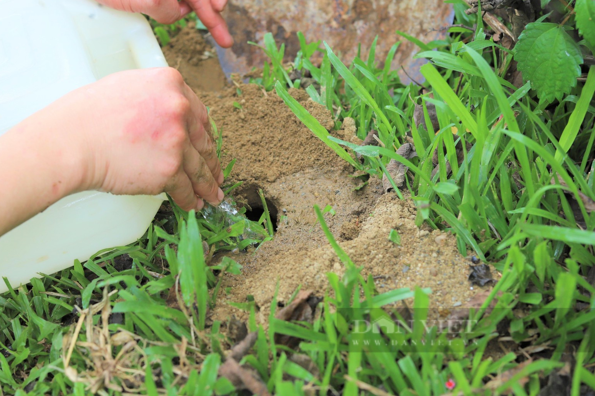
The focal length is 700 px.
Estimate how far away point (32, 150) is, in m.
0.465
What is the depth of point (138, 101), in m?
0.489
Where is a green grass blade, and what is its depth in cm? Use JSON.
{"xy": [313, 125], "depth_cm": 58.4}
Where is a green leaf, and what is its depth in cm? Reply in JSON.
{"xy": [192, 267], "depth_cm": 49.0}
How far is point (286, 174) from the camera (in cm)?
60.9
